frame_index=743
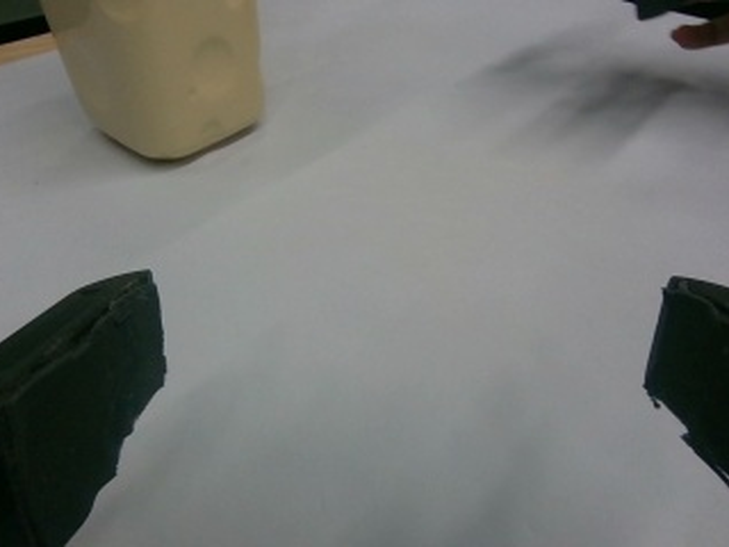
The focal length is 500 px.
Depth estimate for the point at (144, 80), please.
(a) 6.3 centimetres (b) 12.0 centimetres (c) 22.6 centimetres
(c)
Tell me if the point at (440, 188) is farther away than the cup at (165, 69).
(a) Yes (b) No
(a)
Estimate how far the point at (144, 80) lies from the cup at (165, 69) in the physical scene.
1.1 centimetres.
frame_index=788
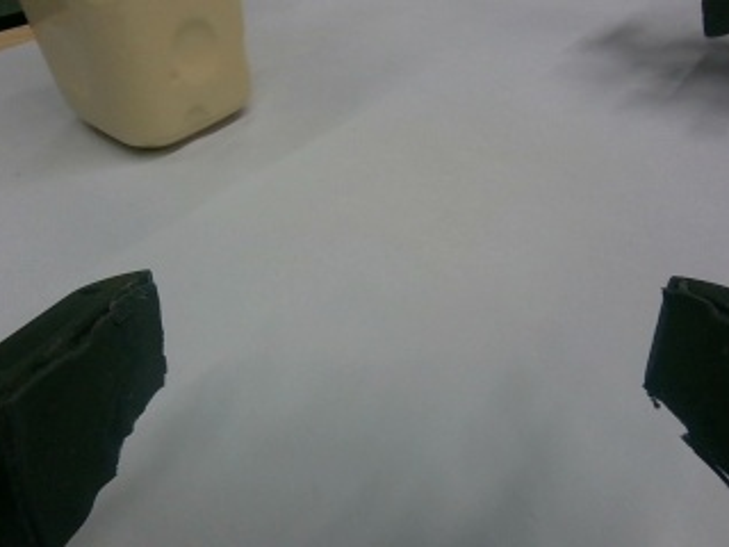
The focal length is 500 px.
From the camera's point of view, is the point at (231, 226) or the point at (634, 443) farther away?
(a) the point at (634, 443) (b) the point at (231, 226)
(b)
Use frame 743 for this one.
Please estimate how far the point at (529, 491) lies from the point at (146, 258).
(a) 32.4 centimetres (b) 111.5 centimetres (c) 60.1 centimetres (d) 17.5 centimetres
(d)
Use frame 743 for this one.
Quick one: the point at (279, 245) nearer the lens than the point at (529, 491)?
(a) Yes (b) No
(b)
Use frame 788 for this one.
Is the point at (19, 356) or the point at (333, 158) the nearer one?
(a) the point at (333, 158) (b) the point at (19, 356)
(b)
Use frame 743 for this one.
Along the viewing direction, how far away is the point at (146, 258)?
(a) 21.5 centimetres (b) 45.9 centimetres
(a)
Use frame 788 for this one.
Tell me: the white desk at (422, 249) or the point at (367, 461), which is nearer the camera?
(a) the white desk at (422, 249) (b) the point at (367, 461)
(b)
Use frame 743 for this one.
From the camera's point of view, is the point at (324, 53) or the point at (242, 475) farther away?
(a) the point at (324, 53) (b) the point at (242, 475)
(a)
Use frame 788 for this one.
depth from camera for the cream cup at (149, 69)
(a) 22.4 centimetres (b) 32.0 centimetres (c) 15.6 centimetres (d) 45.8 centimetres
(a)
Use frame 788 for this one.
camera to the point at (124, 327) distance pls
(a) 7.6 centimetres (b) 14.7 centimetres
(a)
